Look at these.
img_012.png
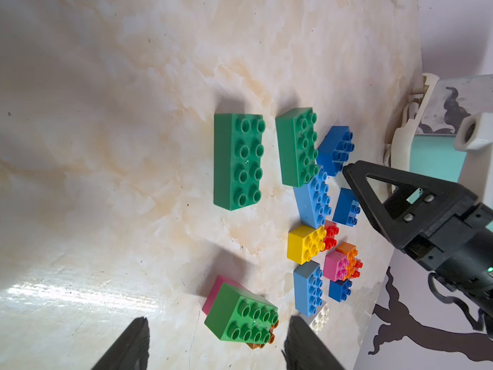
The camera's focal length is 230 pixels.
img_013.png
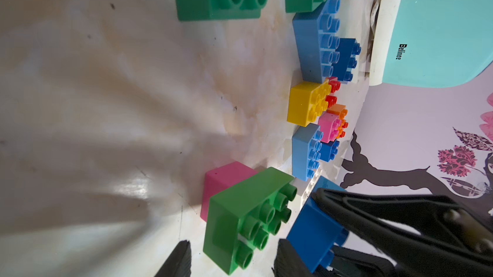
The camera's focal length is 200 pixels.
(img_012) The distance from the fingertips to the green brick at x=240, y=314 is seven centimetres.
